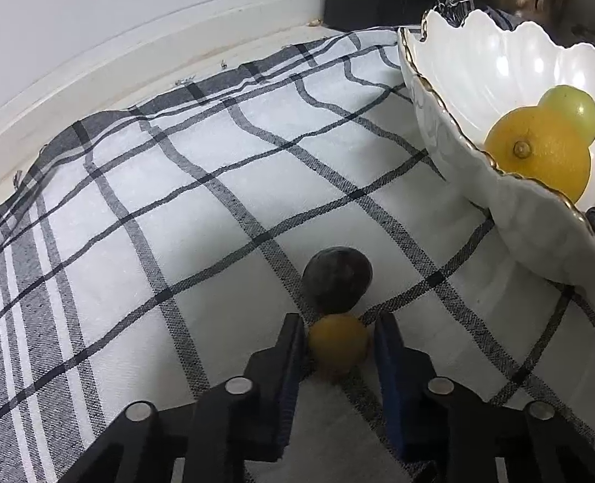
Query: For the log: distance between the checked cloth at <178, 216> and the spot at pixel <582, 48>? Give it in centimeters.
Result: 35.1 centimetres.
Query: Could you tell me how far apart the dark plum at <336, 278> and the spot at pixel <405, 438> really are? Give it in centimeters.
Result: 6.7 centimetres.
